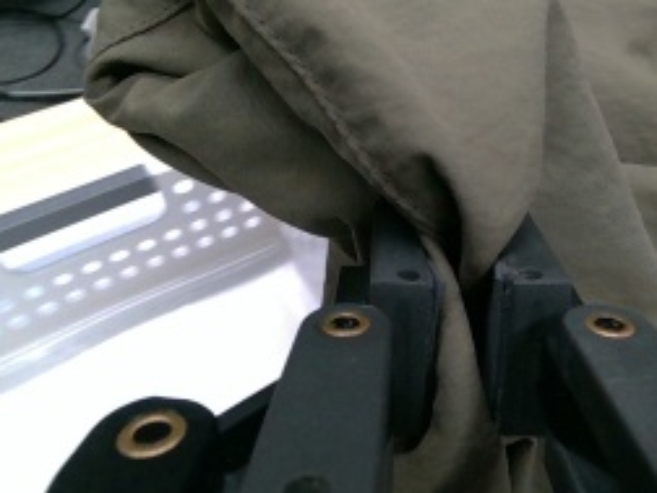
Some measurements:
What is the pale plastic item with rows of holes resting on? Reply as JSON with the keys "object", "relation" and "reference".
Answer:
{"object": "pale plastic item with rows of holes", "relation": "on", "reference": "bright white surface"}
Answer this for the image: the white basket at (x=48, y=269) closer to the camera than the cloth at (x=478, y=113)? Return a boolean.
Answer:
False
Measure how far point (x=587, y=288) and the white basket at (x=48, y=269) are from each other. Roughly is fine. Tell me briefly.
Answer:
The 3D distance between point (x=587, y=288) and the white basket at (x=48, y=269) comes to 27 cm.
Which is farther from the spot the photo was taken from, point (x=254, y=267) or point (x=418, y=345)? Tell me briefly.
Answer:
Given point (x=254, y=267) and point (x=418, y=345), the farther one from the lens is point (x=254, y=267).
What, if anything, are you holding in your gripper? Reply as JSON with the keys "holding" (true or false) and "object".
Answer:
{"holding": true, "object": "olive-grey cloth"}
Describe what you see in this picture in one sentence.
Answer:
My dark gripper is pinching a folded olive-grey cloth, with a pale plastic item with rows of holes on a bright white surface to the left.
